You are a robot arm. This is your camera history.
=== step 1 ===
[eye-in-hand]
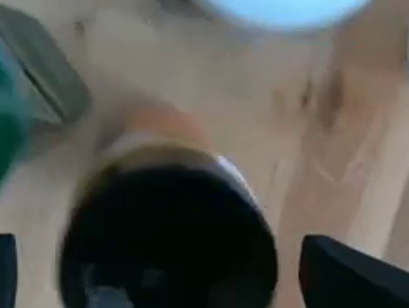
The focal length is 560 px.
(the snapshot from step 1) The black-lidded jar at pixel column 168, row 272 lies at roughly eleven centimetres from the camera.
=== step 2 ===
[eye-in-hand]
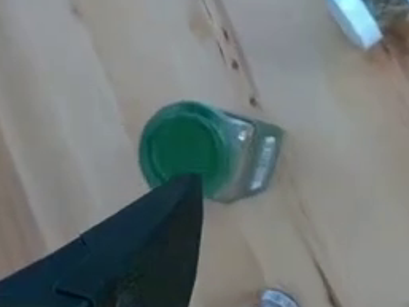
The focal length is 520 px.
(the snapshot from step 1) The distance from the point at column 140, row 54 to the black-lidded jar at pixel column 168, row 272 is twelve centimetres.
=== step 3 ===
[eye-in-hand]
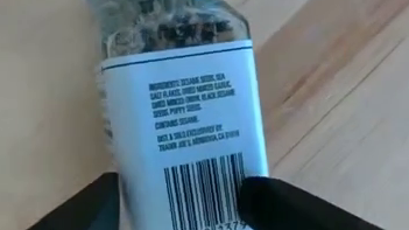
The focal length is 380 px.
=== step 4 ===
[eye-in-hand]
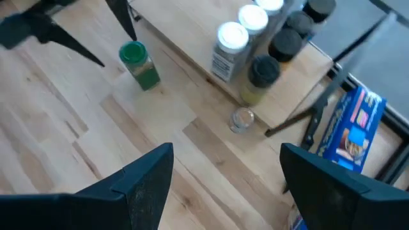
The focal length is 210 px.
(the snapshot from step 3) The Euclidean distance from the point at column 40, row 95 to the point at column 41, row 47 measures two centimetres.
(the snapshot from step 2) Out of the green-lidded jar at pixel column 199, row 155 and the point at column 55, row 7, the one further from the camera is the point at column 55, row 7.
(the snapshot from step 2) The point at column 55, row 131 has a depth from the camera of thirty-eight centimetres.
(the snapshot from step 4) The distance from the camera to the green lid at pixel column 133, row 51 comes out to thirty-three centimetres.
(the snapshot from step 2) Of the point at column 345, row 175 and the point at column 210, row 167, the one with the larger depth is the point at column 345, row 175.
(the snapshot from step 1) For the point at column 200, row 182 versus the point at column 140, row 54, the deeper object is the point at column 140, row 54.
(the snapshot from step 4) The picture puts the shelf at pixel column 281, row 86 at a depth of forty centimetres.
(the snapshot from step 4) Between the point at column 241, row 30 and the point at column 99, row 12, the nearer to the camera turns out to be the point at column 241, row 30.
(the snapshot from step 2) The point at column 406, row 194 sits thirty centimetres from the camera.
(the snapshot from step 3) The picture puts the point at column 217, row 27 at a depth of ten centimetres.
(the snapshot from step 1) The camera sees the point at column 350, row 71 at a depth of twenty-two centimetres.
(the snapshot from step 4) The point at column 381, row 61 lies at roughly one hundred thirty-eight centimetres from the camera.
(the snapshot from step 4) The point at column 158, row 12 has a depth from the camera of forty-three centimetres.
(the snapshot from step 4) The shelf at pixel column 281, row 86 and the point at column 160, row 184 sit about thirty-six centimetres from each other.
